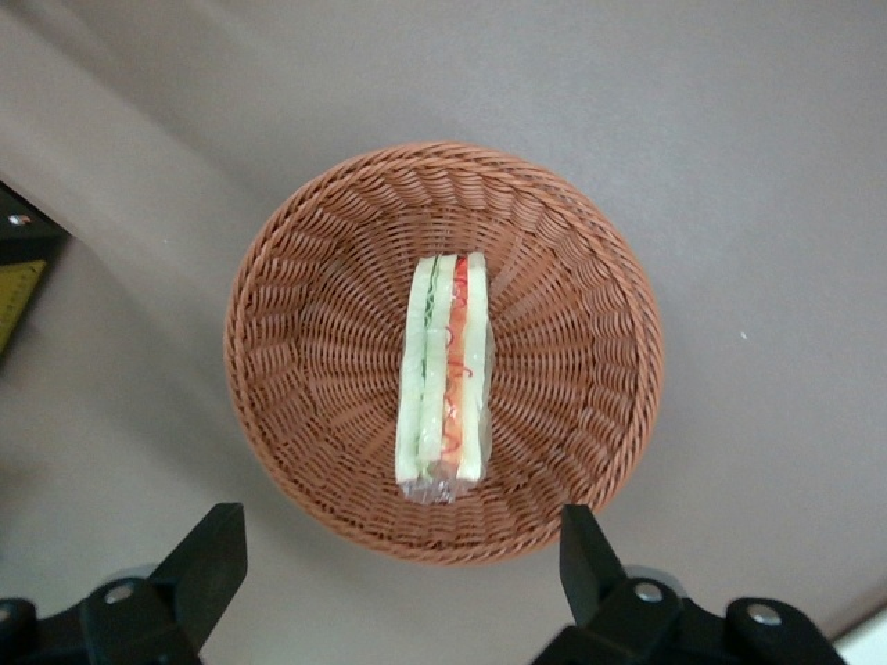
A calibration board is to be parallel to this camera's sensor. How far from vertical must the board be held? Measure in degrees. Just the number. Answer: 74
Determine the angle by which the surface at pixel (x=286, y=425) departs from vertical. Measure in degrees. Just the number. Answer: 31
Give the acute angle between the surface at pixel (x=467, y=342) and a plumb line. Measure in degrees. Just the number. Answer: 53
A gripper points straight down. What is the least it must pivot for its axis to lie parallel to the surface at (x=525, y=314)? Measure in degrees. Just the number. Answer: 80
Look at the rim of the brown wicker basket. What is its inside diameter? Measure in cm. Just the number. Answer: 27.3
